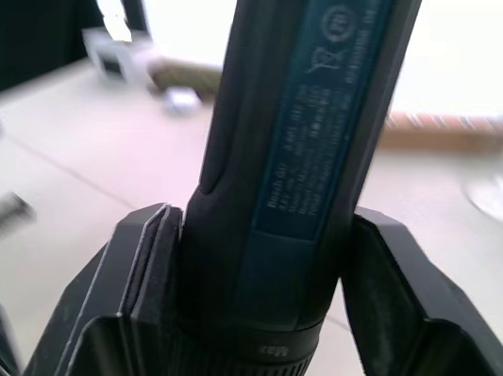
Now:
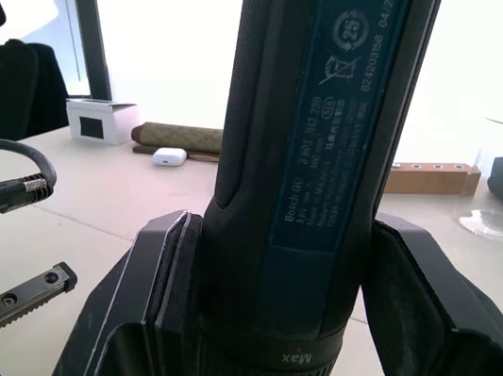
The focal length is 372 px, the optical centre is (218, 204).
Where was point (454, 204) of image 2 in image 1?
[472, 167]
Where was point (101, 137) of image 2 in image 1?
[120, 76]
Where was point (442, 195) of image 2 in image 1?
[462, 155]
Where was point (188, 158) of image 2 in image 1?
[201, 103]
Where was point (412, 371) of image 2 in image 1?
on the gripper
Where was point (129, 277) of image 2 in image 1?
on the gripper
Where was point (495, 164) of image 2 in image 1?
out of view
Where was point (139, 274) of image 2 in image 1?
on the gripper
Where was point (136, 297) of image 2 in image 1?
on the gripper
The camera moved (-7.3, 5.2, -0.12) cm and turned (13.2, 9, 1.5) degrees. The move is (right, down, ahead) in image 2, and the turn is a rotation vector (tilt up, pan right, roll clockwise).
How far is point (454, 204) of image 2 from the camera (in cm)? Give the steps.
Same point in image 1: (472, 167)
Lens distortion: small
Without the rotation = (472, 167) rotated by (-13.2, -9, -1.5) degrees = (394, 247)
Parallax in x = 394 - 454 = -60 px
Pixels from centre = 394 - 218 = 176 px
Depth = (focal length * move right - pixels from centre * move ahead) / parallax = (372 * (-7.3) - 176 * (-0.12)) / (-60) = (-2715.6 - (-21.12)) / (-60) = -2694.48 / (-60) = 44.9 cm
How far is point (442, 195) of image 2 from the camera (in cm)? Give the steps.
Same point in image 1: (462, 155)
Lens distortion: small
Without the rotation = (462, 155) rotated by (-13.2, -9, -1.5) degrees = (384, 237)
Parallax in x = 384 - 442 = -58 px
Pixels from centre = 384 - 218 = 166 px
Depth = (focal length * move right - pixels from centre * move ahead) / parallax = (372 * (-7.3) - 166 * (-0.12)) / (-58) = (-2715.6 - (-19.92)) / (-58) = -2695.68 / (-58) = 46.5 cm
